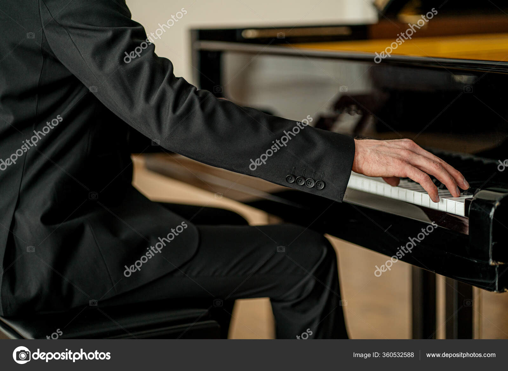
> Could you estimate how far the piano keyboard near [409, 193] is from the camera?
about 1.48 metres
